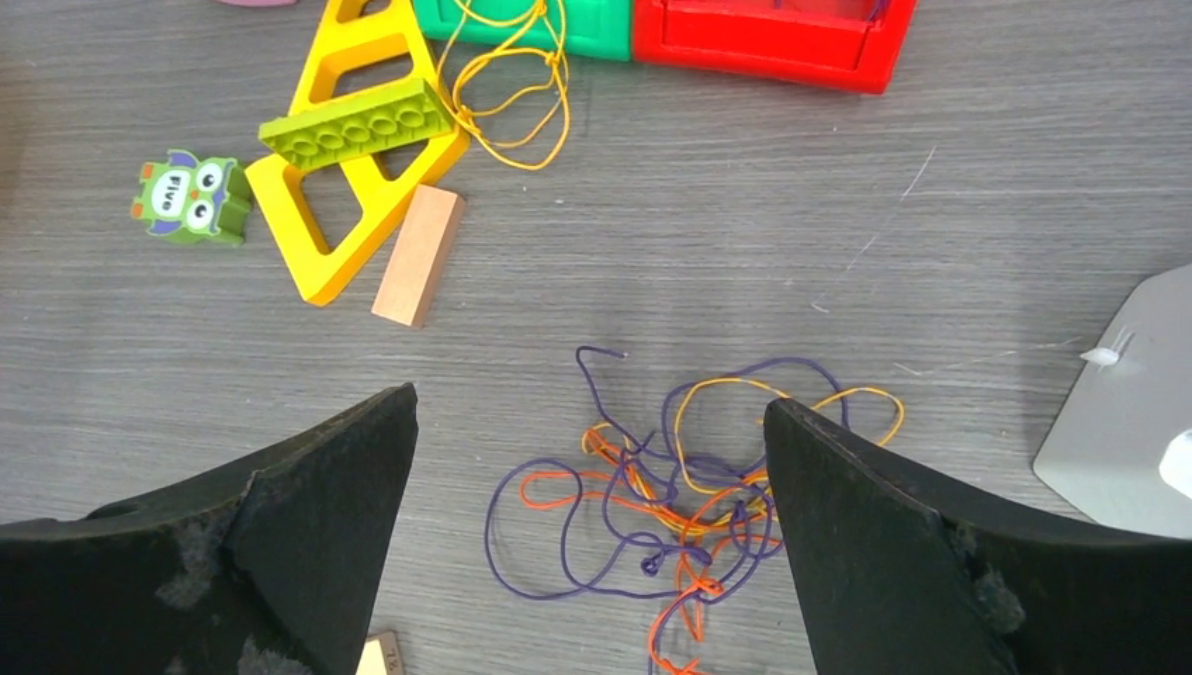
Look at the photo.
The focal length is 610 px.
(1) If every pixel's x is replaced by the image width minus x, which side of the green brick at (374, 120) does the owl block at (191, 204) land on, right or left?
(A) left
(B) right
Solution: (B) right
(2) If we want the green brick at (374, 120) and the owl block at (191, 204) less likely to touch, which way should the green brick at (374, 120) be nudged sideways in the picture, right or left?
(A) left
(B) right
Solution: (B) right
